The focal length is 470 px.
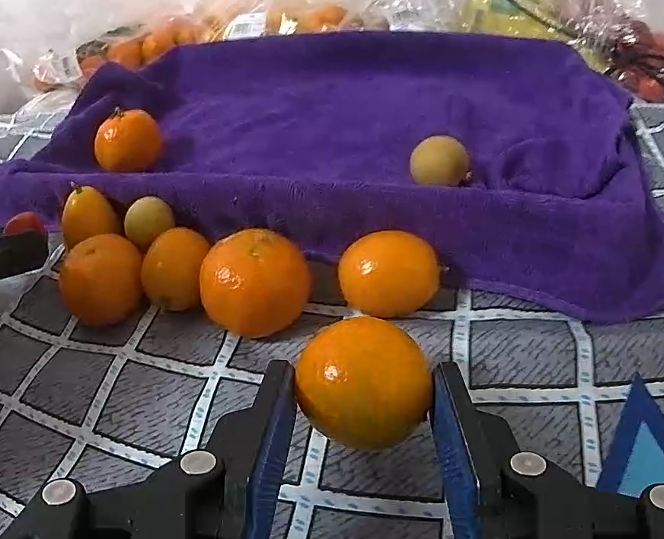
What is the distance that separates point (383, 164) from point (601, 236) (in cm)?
12.4

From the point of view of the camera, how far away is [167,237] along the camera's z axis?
7.29 inches

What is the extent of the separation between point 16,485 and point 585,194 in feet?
0.844

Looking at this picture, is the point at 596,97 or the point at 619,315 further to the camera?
the point at 596,97

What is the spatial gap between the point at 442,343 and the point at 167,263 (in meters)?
0.109

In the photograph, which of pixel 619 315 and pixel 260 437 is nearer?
pixel 260 437

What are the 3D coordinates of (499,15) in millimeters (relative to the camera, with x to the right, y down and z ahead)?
(132, -205, 322)

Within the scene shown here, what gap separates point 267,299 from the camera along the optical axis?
16.0cm

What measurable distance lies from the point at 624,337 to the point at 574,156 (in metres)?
0.102

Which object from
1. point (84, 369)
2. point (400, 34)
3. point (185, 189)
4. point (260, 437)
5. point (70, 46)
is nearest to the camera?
point (260, 437)

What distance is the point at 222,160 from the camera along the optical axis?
0.883 ft

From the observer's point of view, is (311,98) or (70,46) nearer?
(311,98)

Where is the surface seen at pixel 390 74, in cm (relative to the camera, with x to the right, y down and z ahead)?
(4.1, -14.2, 32.2)

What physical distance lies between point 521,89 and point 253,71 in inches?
8.13

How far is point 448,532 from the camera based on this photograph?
11.2 cm

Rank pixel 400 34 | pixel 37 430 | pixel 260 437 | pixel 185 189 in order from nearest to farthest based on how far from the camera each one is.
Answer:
pixel 260 437
pixel 37 430
pixel 185 189
pixel 400 34

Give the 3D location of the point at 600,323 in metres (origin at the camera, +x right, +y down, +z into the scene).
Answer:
(0.096, 0.020, 0.148)

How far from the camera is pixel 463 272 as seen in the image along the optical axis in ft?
0.572

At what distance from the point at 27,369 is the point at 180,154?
164mm

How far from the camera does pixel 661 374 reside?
0.415 feet

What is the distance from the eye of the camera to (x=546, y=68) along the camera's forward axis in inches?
10.70

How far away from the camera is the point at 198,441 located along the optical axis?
14.4 centimetres

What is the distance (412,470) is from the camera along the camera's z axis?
5.05 inches
